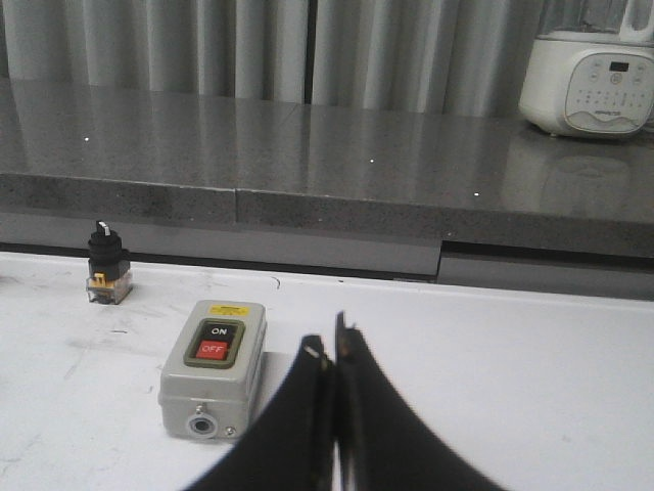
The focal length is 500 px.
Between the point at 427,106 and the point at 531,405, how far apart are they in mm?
809

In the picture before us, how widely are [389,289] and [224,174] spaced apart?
0.22 metres

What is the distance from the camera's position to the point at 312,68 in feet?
3.57

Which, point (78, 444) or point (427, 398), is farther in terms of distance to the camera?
point (427, 398)

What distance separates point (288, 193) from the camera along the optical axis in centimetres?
52.1

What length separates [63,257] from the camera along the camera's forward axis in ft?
1.83

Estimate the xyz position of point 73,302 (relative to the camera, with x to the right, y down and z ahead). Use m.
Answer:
(-0.236, 0.065, 0.477)

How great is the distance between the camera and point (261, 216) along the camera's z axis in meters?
0.53

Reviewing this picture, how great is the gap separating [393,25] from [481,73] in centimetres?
21.4

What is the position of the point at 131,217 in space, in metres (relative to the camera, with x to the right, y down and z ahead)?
(-0.208, -0.017, 0.545)

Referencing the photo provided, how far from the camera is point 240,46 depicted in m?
1.06

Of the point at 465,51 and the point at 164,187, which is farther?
the point at 465,51

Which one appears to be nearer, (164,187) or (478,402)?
(478,402)

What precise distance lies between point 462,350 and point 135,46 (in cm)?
99.0

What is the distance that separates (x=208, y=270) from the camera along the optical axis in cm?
55.3

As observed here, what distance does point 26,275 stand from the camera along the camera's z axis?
1.698 ft

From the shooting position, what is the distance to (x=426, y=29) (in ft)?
3.43

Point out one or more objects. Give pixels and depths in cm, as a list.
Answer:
- grey switch box [213,366]: 32.5 cm
- white appliance [593,80]: 82.7 cm
- black selector switch [105,265]: 46.4 cm
